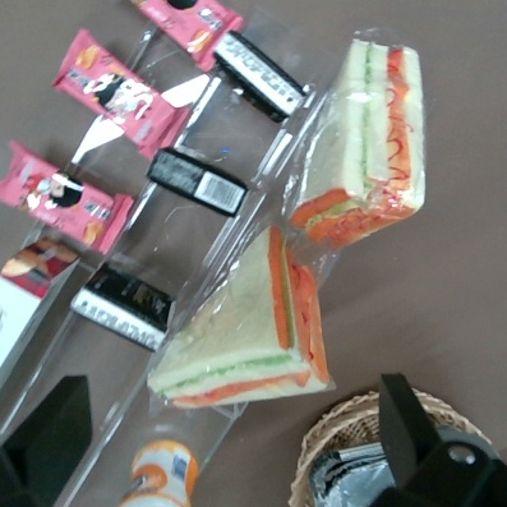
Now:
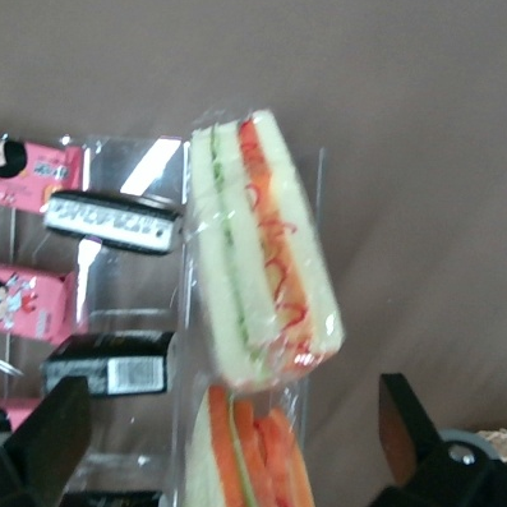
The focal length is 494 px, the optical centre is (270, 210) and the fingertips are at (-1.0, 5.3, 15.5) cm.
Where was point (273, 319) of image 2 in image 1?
[387, 170]
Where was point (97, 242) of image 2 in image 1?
[238, 84]
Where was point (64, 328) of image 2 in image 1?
[157, 144]
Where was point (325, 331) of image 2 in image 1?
[414, 194]
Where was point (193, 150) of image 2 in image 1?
[352, 50]
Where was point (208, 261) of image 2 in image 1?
[351, 119]
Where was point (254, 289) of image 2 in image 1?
[378, 148]
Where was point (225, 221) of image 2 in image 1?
[367, 102]
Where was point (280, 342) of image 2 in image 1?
[384, 186]
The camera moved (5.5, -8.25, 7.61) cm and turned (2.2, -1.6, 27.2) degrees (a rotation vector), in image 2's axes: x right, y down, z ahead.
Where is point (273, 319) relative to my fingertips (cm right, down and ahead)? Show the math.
In image 1: (387, 170)
Lens distortion: small
With the camera's turn undone = (387, 170) rotated by (-2.2, 1.6, -27.2) degrees = (374, 136)
Shift in y = 136 − 319 = -183 px
Pixels from centre = 136 − 210 = -74 px
Depth = (focal length × move down − pixels from centre × move ahead) ÷ shift = (494 × (-8.25) − (-74) × 7.61) ÷ (-183) = (-4075.5 − (-563.14)) ÷ (-183) = -3512.36 ÷ (-183) = 19.2 cm
Right of the camera = (x − centre x) × depth ÷ focal length = (273 − 270) × 19.2 ÷ 494 = 0.1 cm
Down from the camera = (y − centre y) × depth ÷ focal length = (319 − 210) × 19.2 ÷ 494 = 4.2 cm
Offset = (right, down, depth) − fingertips = (0.1, 4.2, 19.2) − (-1.0, 5.3, 15.5) = (1.1, -1.1, 3.7) cm
Between the fingers? no
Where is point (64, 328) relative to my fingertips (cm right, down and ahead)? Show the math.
In image 1: (157, 144)
Lens distortion: small
With the camera's turn undone = (157, 144) rotated by (-2.2, 1.6, -27.2) degrees = (158, 218)
Shift in y = 218 − 328 = -110 px
Pixels from centre = 218 − 210 = 8 px
Depth = (focal length × move down − pixels from centre × move ahead) ÷ shift = (494 × (-8.25) − 8 × 7.61) ÷ (-110) = (-4075.5 − 60.88) ÷ (-110) = -4136.38 ÷ (-110) = 37.6 cm
Right of the camera ≈ -15.8 cm
Down from the camera ≈ 9.1 cm
Offset = (right, down, depth) − fingertips = (-15.8, 9.1, 37.6) − (-1.0, 5.3, 15.5) = (-14.8, 3.8, 22.1) cm
Between the fingers? no
